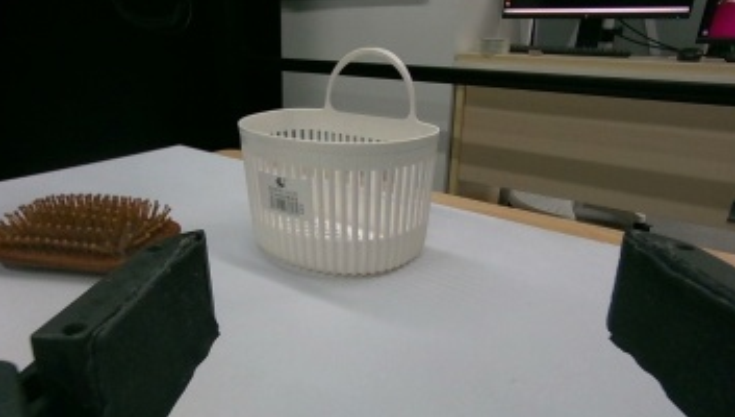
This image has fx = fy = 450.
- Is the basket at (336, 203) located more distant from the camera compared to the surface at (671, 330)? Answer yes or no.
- Yes.
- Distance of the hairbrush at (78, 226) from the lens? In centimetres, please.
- Around 33.4 cm.
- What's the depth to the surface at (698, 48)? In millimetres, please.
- Around 1257 mm.
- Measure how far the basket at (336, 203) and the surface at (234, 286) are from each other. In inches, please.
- Around 3.6 in.
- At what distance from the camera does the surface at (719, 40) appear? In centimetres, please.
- Around 135.6 cm.
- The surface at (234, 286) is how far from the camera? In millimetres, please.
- Around 314 mm.
